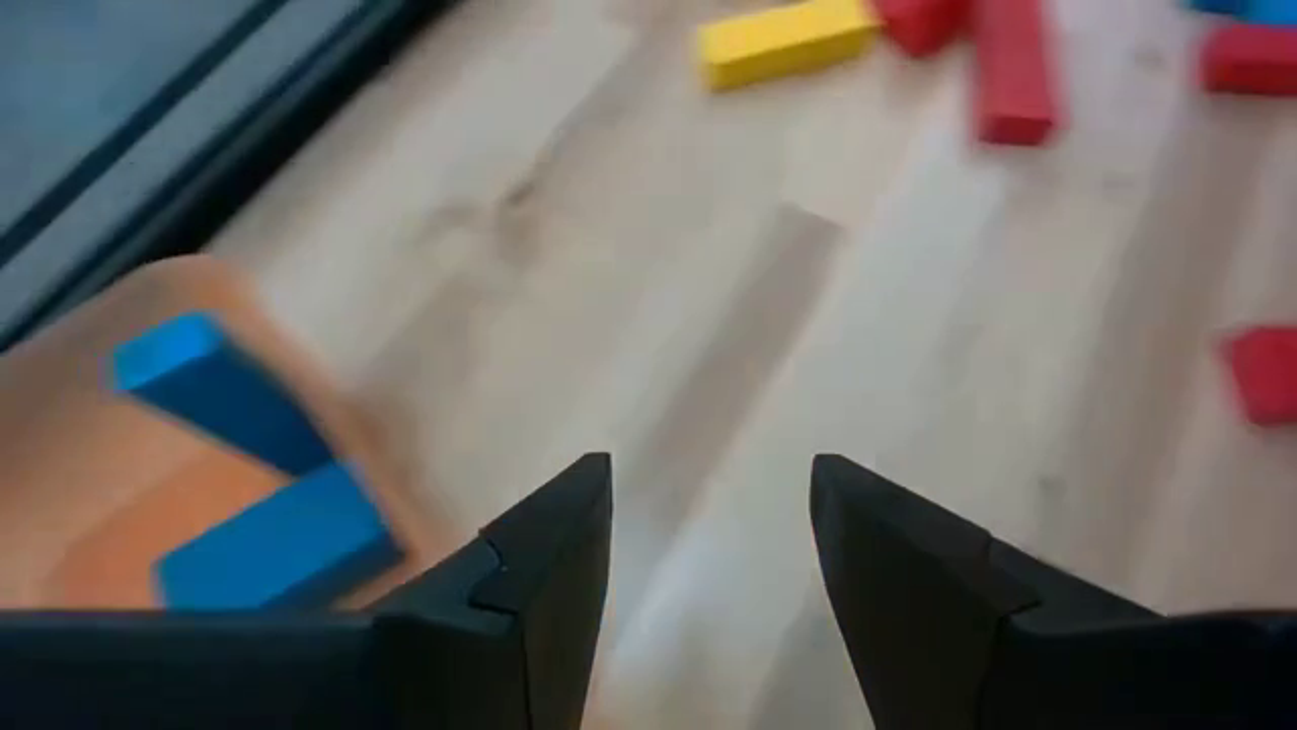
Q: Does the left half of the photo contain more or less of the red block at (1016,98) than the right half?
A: less
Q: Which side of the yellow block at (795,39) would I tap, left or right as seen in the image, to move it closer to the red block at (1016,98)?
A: left
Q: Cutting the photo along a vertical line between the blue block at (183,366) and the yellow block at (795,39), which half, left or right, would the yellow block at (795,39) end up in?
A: right
